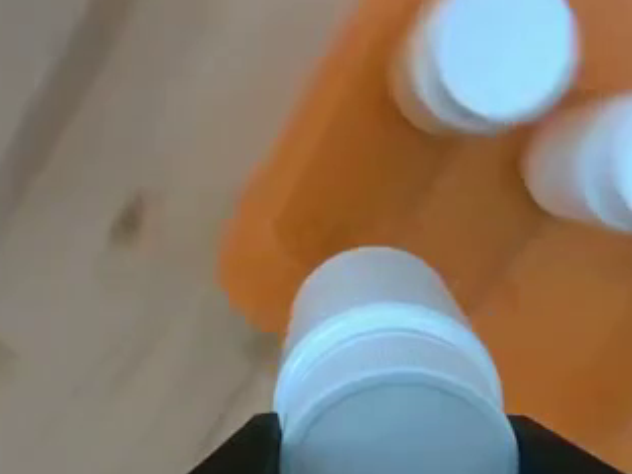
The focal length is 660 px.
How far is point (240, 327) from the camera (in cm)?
26.9
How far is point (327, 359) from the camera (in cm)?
10.1
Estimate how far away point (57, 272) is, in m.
0.265
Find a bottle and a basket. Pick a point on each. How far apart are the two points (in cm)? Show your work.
Bottle: at (391, 442), depth ≈ 9.2 cm
Basket: at (347, 215), depth ≈ 25.7 cm
Offset across the image ≈ 6.1 cm
Depth offset = 25.7 - 9.2 = 16.5 cm
Total distance = √(offset across the image² + depth offset²) = √(6.1² + 16.5²) = 17.6 cm
